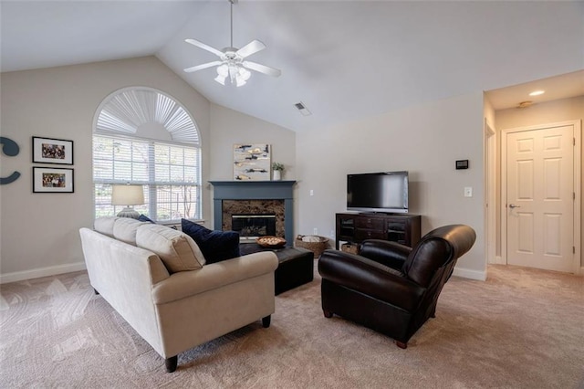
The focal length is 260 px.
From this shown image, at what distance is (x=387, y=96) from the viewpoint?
3658 mm

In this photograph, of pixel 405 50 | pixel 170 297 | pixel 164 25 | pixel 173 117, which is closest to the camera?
pixel 170 297

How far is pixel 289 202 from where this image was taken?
17.1ft

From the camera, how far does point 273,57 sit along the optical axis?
3.51 meters

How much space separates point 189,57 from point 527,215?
18.3 feet

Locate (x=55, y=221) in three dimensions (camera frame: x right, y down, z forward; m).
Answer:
(-3.16, 0.36, 3.49)

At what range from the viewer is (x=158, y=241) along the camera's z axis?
5.45ft

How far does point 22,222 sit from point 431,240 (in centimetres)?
454

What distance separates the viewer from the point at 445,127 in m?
3.46

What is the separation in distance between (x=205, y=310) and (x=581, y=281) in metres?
4.28

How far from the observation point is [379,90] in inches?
141

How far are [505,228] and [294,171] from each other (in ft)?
11.7

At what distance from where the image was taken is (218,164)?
5230 millimetres

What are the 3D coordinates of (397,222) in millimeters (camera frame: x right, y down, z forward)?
(1392, 368, 3451)

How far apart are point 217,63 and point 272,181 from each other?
8.82 feet

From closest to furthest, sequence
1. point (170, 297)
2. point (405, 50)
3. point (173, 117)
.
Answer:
point (170, 297) < point (405, 50) < point (173, 117)

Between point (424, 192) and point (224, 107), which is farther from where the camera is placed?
point (224, 107)

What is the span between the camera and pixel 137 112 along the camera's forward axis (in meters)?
4.28

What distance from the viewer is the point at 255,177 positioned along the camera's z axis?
5.20 m

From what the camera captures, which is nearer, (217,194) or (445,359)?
(445,359)

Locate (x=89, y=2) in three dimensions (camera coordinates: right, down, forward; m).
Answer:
(-1.91, -1.81, 2.46)

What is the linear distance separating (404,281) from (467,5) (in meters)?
2.43

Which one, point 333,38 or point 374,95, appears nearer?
point 333,38
